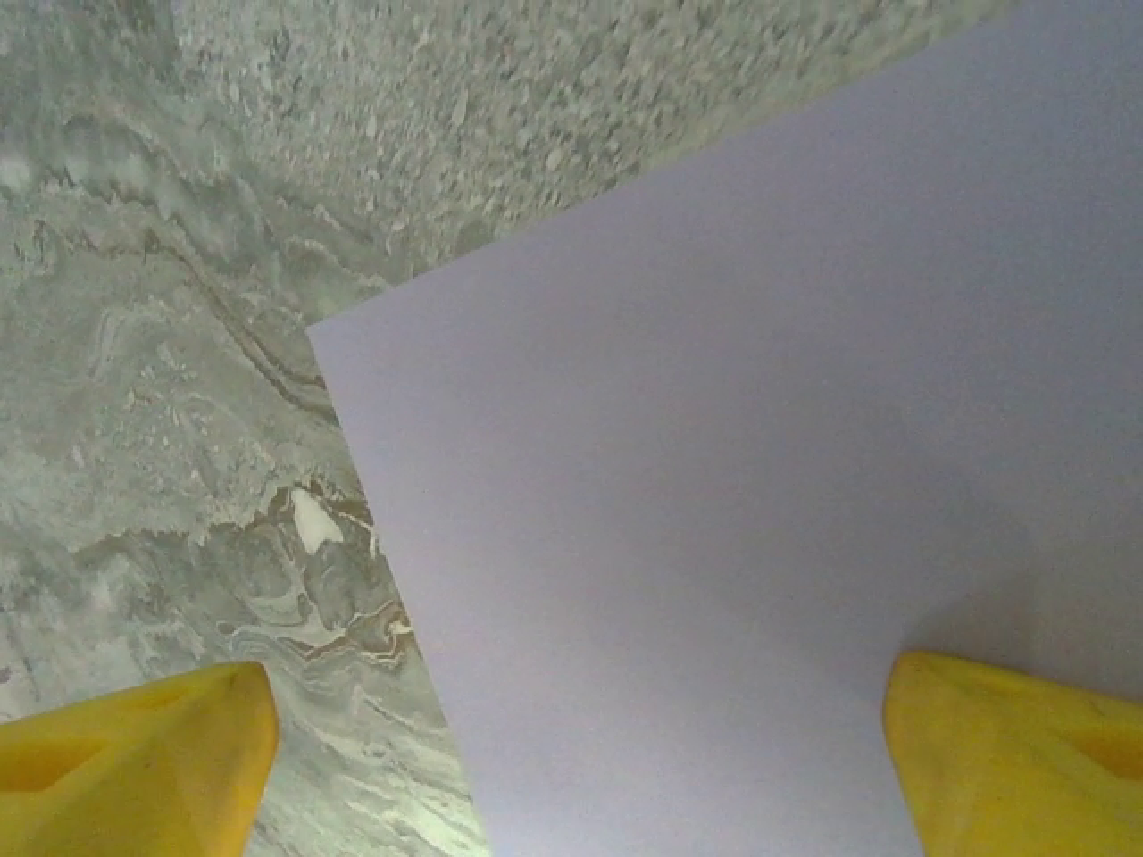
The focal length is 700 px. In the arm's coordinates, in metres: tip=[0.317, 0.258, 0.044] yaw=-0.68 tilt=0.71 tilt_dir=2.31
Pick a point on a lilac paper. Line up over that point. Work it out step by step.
Lilac paper: at (713, 482)
Where the gripper would land: (688, 603)
Offset right in the image ≈ 0.003 m
Offset up in the image ≈ 0.023 m
Image right, in the arm's axes = (cos(yaw), sin(yaw)) = (cos(-0.68), sin(-0.68)) = (0.778, -0.629)
Image up, in the arm's axes = (-sin(yaw), cos(yaw)) = (0.629, 0.778)
Move = offset right × image right + offset up × image up = 0.003 × (0.778, -0.629) + 0.023 × (0.629, 0.778) = (0.017, 0.016) m
New position = tip + move = (0.317, 0.258) + (0.017, 0.016) = (0.334, 0.274) m
Distance to move = √(0.017² + 0.016²) = 0.023 m
Lined up to begin with (within 0.02 m)? 0.023 ≥ 0.02, so no
